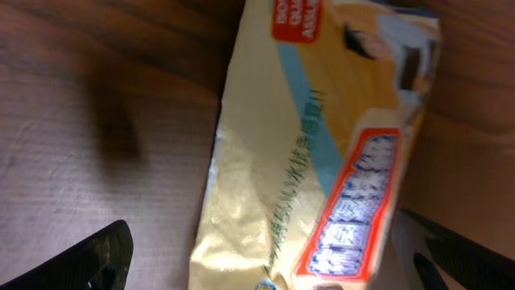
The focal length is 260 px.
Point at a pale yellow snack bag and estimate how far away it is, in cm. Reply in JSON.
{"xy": [331, 68], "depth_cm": 9.2}
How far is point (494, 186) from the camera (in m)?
0.236
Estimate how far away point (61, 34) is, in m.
0.102
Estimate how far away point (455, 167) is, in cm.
21.0
